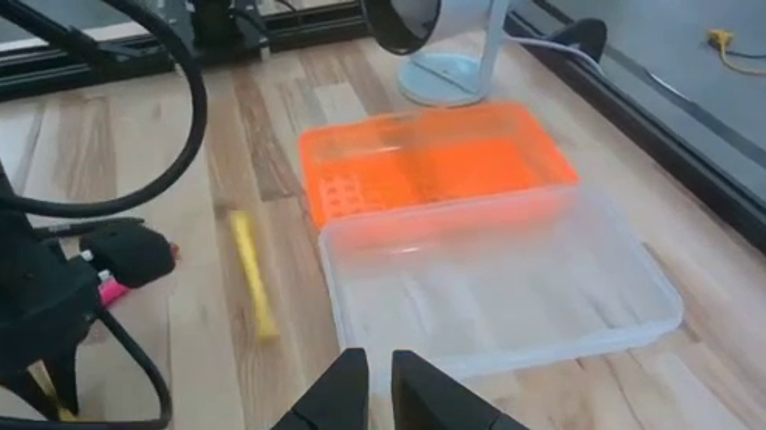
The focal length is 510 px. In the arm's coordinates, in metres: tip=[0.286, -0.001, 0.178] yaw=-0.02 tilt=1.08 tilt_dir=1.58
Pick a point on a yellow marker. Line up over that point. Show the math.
Yellow marker: pixel (265, 324)
Spot straight below the gripper: below the image
Gap right in the image ≈ -0.068 m
Gap up in the image ≈ 0.160 m
Image right, in the arm's axes = (cos(yaw), sin(yaw)) = (cos(-0.02), sin(-0.02)) = (1.000, -0.020)
Image up, in the arm's axes = (-sin(yaw), cos(yaw)) = (0.020, 1.000)
Move = gap right × image right + gap up × image up = -0.068 × (1.000, -0.020) + 0.160 × (0.020, 1.000) = (-0.065, 0.161) m
New position = tip + move = (0.286, -0.001) + (-0.065, 0.161) = (0.221, 0.160) m
Distance to move = √((-0.065)² + 0.161²) = 0.174 m
Lined up to begin with (within 0.02 m)? 0.174 ≥ 0.02, so no
